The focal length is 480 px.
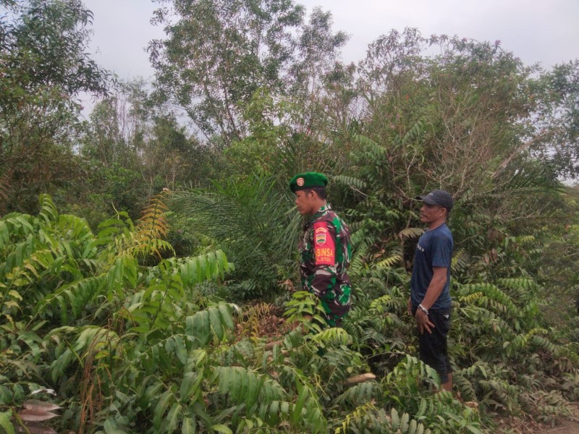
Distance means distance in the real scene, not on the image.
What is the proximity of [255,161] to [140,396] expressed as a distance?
607 centimetres

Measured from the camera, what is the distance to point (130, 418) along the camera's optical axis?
2.08 metres

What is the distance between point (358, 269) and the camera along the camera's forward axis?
4.89 metres

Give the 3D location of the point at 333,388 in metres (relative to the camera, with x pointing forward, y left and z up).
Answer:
(3.13, -0.29, -1.12)

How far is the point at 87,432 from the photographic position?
2.03 meters

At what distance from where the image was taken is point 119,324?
245 cm

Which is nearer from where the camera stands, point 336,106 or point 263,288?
point 263,288

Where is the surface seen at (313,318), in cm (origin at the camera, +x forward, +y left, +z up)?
(318, -16, -68)

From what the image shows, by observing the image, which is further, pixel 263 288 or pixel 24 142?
pixel 24 142

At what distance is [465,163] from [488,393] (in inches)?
107

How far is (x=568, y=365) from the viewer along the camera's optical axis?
199 inches

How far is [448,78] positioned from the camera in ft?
28.3

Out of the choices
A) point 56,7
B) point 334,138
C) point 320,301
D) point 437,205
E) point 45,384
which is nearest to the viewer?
point 45,384

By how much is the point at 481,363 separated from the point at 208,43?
14.7 m

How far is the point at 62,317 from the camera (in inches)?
87.7

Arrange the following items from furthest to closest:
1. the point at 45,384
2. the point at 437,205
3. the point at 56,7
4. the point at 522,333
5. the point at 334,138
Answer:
the point at 56,7
the point at 334,138
the point at 522,333
the point at 437,205
the point at 45,384

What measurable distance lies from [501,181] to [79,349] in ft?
18.3

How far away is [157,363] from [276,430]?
0.64 m

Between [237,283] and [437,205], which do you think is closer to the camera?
[437,205]

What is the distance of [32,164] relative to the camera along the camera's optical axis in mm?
7430

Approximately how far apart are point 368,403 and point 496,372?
7.41 feet

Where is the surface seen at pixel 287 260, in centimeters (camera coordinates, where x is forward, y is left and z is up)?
(526, 2, -48)

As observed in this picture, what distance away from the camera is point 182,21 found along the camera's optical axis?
1653 cm
